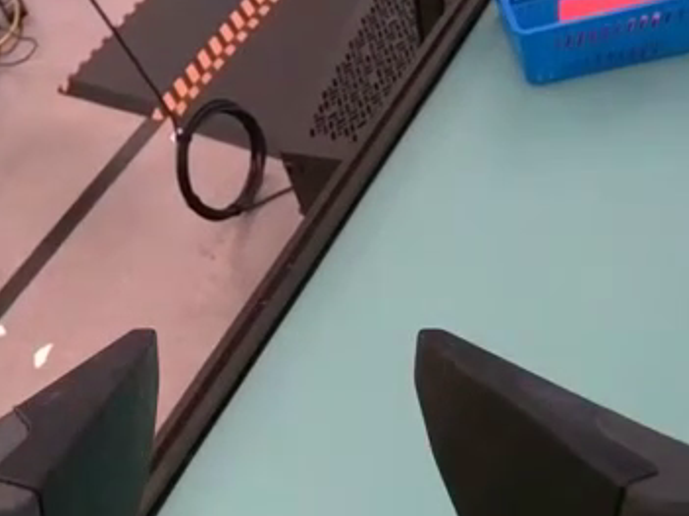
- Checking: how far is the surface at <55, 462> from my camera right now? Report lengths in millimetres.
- About 59 mm.
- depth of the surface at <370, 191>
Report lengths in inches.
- About 17.0 in.
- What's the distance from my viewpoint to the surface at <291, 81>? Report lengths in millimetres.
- About 1738 mm.
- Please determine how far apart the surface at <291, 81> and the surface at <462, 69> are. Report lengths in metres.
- About 1.328 m.
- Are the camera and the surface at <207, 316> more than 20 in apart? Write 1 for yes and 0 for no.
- 1
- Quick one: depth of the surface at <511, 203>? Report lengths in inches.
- About 16.0 in.
